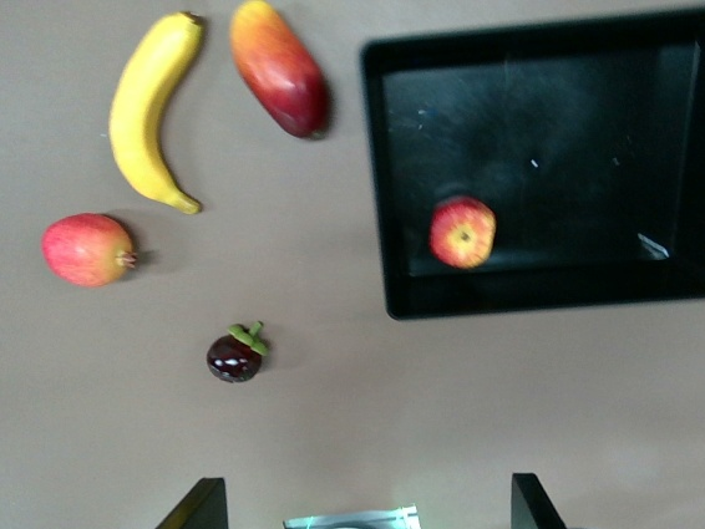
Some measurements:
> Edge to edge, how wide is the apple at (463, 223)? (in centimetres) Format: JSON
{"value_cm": 6.2}
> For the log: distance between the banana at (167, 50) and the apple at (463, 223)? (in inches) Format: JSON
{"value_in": 12.4}
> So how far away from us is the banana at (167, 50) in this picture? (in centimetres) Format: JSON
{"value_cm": 43.8}
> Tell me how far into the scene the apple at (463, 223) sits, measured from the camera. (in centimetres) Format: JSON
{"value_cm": 46.1}
